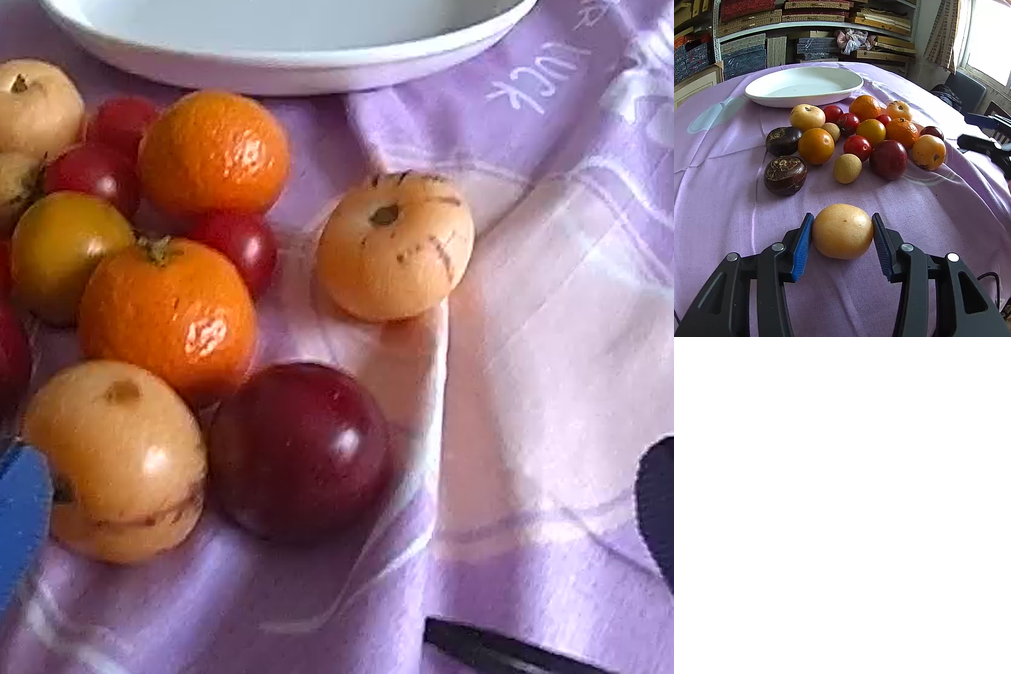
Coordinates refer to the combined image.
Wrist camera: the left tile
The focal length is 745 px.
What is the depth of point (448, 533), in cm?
16.3
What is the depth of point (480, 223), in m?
0.256
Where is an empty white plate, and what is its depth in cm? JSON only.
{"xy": [289, 3], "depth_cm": 38.2}
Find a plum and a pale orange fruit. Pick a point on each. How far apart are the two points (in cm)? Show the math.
Plum: pixel (299, 449), depth ≈ 14.9 cm
Pale orange fruit: pixel (115, 458), depth ≈ 13.7 cm
Offset across the image ≈ 3.6 cm
Depth offset = 14.9 - 13.7 = 1.2 cm
Straight-line distance = √(offset across the image² + depth offset²) = √(3.6² + 1.2²) = 3.8 cm
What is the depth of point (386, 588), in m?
0.138
